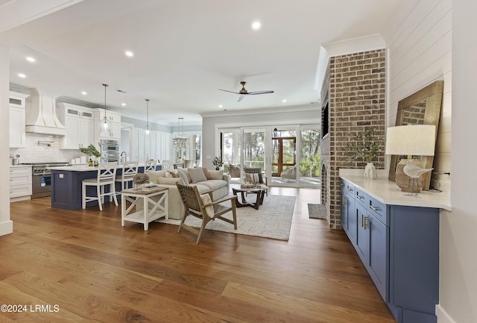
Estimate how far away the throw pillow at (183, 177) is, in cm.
442.6
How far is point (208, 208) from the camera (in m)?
3.006
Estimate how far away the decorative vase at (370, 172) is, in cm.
280.3
